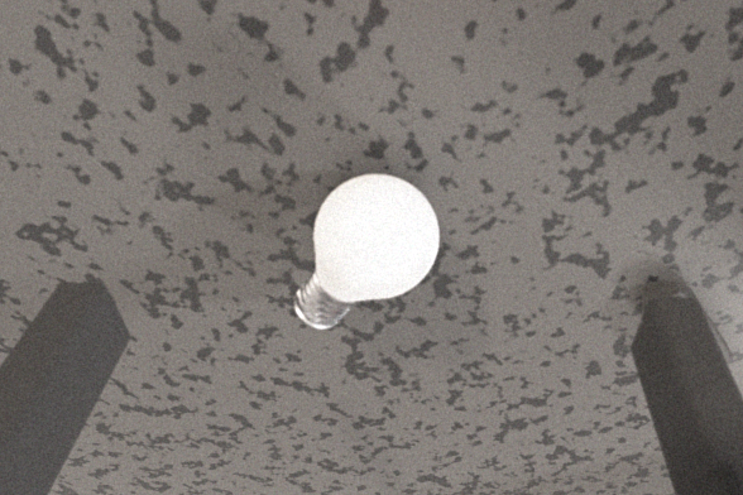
In which lateral direction, left or right, does the point at (257, 35) sit relative to the gripper? My answer: left.
Still short of the bulb after the jaws advance 3.7 centimetres straight ahead? no
If the gripper were to line up with the point at (124, 44), would it shift left or right? Confirmed: left.
Can you tell how far the point at (257, 35) is from the camera, in centimetres? Depth: 12.2 centimetres.
Sideways move to line up with the bulb, please. (Unit: centimetres) Should be 0.4 centimetres left.
In this wrist-cam shot, is the point at (167, 470) on the left or the right side of the fingers? Left, no doubt.
Robot, how far forward along the gripper's pointing direction is the point at (167, 470) from your fingertips, in centimetres? 4.9 centimetres from the fingertips.
tcp to the point at (124, 44) along the approach axis, how far
(Unit: centimetres) Close to 4.6 centimetres.
